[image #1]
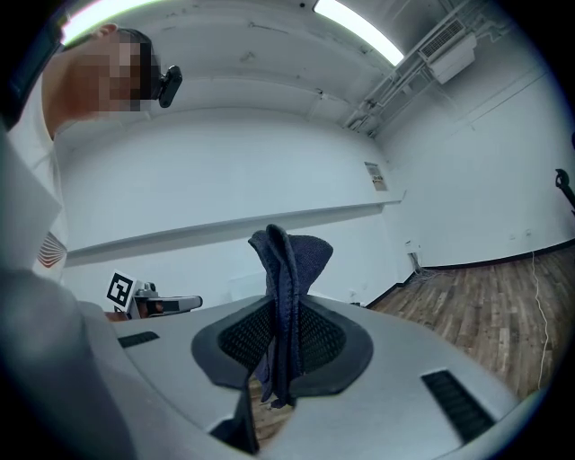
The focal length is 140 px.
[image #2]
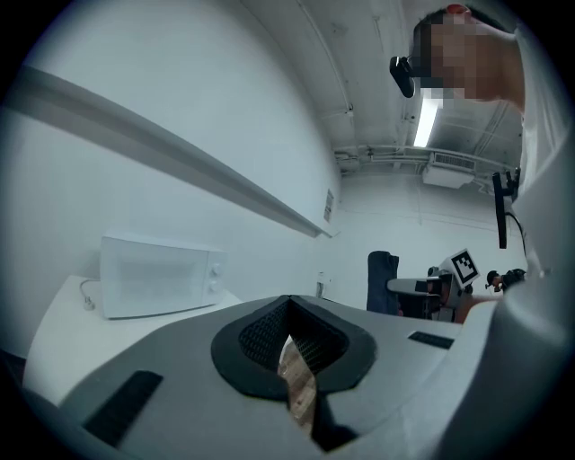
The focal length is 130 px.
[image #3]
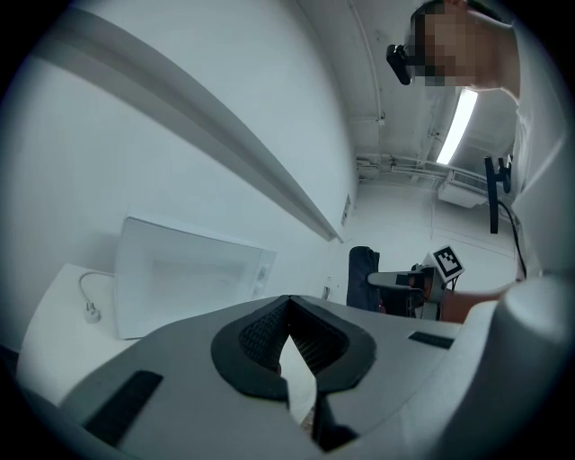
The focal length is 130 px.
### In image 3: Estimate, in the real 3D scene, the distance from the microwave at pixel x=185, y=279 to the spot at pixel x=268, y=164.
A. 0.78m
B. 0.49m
A

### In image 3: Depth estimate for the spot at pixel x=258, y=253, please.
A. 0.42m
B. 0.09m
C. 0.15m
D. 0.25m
A

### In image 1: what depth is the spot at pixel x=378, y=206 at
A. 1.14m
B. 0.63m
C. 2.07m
C

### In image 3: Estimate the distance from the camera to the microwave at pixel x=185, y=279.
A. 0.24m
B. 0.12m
A

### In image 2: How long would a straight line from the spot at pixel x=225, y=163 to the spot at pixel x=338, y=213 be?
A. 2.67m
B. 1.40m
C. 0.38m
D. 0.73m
A

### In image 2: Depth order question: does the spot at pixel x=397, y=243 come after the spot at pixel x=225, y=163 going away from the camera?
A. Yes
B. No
A

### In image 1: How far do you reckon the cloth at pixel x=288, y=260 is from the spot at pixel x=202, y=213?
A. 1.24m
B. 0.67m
A

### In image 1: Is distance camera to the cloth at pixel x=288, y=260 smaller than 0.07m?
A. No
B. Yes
A

